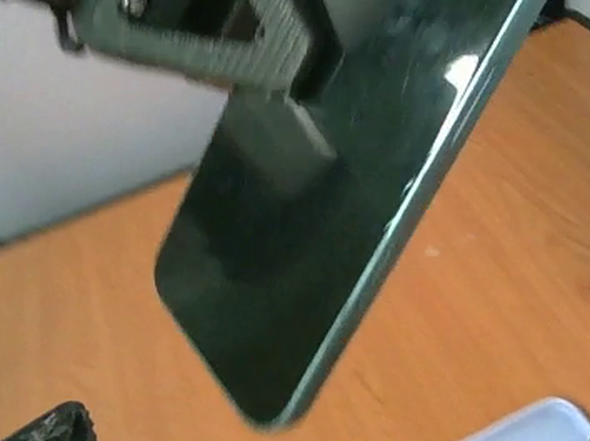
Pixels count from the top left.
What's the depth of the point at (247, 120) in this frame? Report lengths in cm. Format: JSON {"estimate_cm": 17.4}
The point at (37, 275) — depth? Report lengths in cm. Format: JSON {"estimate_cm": 61.3}
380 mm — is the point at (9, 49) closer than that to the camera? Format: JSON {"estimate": false}
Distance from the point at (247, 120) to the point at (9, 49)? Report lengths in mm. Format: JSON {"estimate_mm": 529}
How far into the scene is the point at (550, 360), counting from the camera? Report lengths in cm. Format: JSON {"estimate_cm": 42.4}
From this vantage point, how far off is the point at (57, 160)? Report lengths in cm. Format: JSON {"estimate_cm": 70.6}
